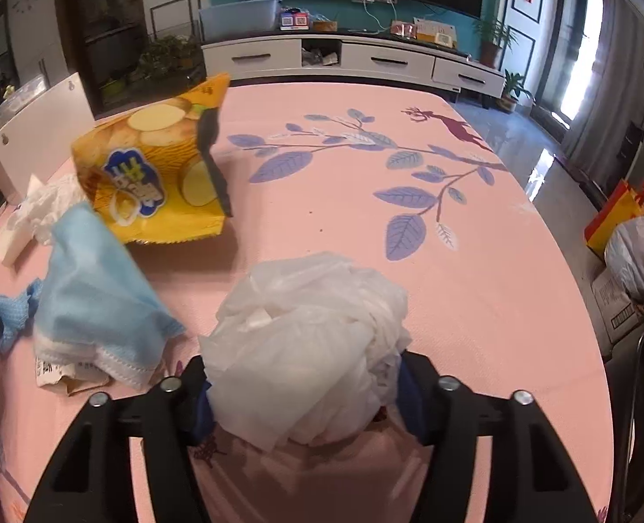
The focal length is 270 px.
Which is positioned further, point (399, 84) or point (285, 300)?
point (399, 84)

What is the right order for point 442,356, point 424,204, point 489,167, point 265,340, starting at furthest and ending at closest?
point 489,167 → point 424,204 → point 442,356 → point 265,340

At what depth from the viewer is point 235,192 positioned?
0.19 metres

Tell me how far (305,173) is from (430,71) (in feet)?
5.89

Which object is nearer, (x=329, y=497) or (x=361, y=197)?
(x=329, y=497)

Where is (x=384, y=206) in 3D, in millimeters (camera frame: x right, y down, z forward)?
(43, -38, 183)

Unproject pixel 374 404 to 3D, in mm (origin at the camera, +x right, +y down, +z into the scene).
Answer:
(19, 50, 85)

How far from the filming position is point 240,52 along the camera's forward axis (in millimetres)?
1239

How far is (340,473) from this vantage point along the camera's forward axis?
8.9cm

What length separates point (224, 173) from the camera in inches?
8.00

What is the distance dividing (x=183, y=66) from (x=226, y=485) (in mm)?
2025

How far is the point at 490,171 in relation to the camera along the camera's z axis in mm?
225

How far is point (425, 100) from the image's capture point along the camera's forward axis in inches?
13.03

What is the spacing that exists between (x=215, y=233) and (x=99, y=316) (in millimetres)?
63

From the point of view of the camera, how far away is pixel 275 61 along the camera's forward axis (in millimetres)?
1315

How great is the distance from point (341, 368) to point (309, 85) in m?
0.39

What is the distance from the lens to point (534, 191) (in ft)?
3.13

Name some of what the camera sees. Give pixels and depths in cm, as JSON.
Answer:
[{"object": "white wad", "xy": [307, 337], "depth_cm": 7.6}]
